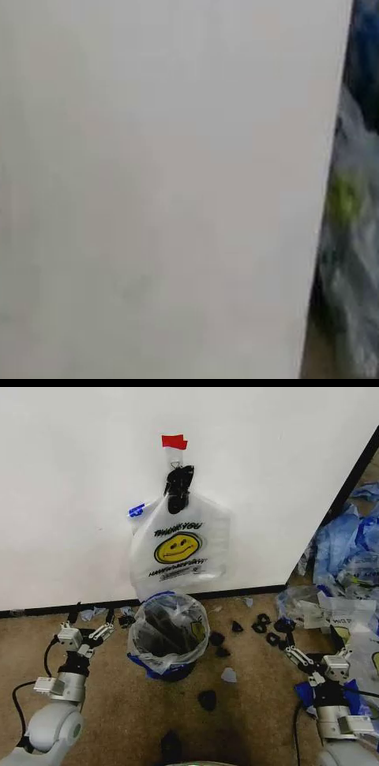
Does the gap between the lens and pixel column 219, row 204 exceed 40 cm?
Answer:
Yes.
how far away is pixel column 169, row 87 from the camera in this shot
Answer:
It's 48.4 cm away.
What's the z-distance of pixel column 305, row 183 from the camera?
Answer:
Its depth is about 53.9 cm.
